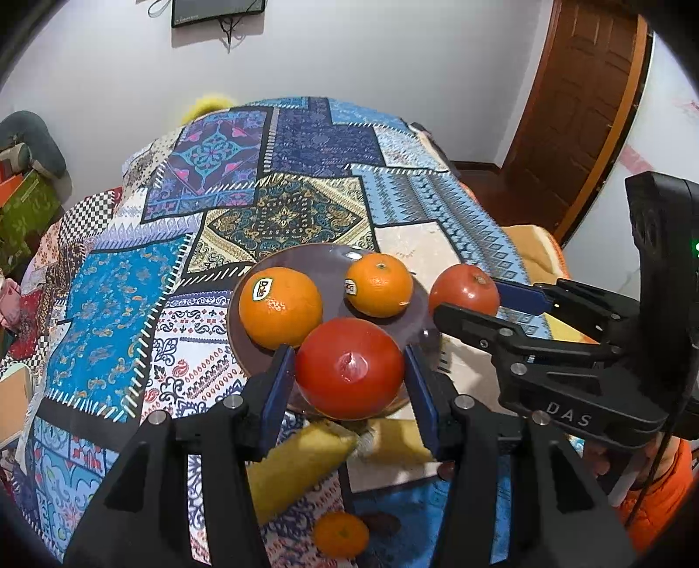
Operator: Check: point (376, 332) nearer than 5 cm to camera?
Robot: nope
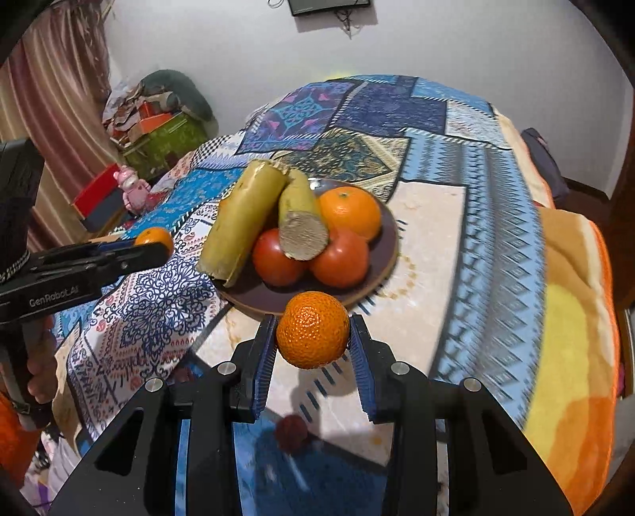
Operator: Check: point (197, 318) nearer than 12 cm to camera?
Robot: nope
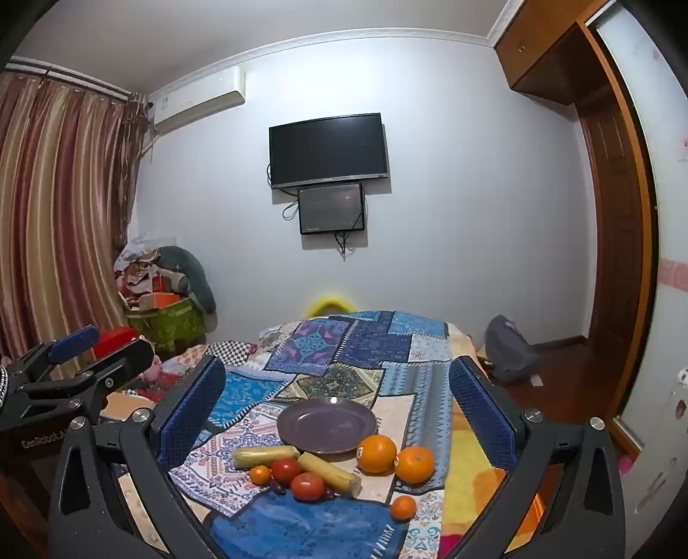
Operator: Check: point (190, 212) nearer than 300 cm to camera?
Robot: yep
